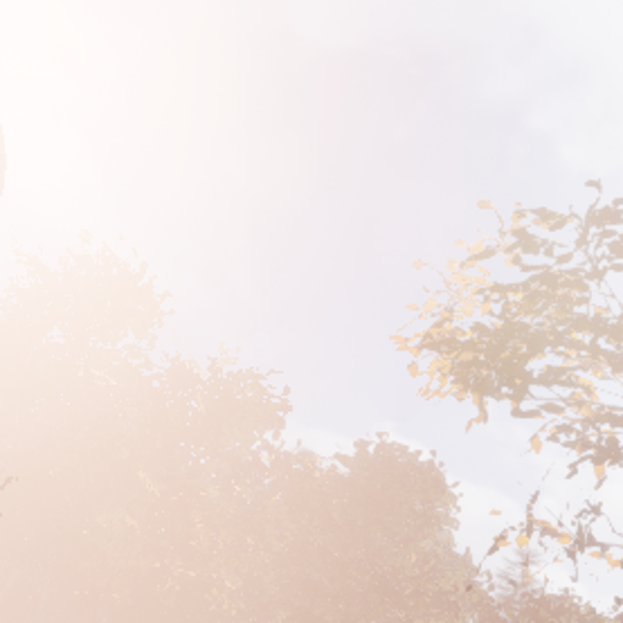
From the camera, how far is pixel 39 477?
78808 mm

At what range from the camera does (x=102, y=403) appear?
266 feet

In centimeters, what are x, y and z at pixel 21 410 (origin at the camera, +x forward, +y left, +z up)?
(7003, 2660, -840)

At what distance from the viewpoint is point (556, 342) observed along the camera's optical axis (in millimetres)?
30673

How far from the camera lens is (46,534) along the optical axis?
216ft

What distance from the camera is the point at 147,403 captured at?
81.4 m

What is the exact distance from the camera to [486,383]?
1312 inches

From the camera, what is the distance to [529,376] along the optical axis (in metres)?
33.8

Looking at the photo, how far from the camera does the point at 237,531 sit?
74571 millimetres

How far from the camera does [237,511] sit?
79.6 meters
